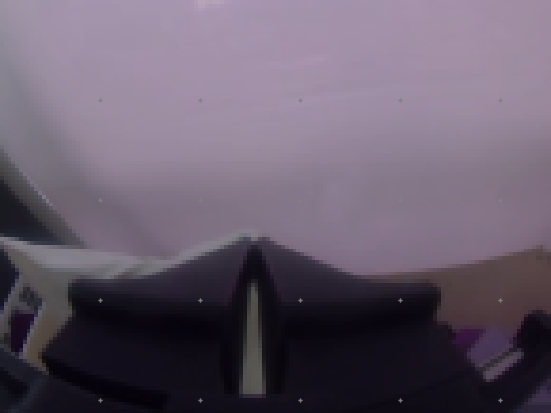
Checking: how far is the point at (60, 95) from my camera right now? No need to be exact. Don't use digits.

thirty-seven centimetres

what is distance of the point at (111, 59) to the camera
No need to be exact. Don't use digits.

thirty-one centimetres

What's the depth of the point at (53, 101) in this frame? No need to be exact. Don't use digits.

thirty-eight centimetres

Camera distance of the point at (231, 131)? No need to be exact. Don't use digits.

thirty-eight centimetres

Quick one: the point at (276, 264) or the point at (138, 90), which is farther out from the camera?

the point at (138, 90)

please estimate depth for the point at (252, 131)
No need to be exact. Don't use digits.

thirty-eight centimetres

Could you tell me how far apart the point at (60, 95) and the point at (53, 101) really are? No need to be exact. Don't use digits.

four centimetres

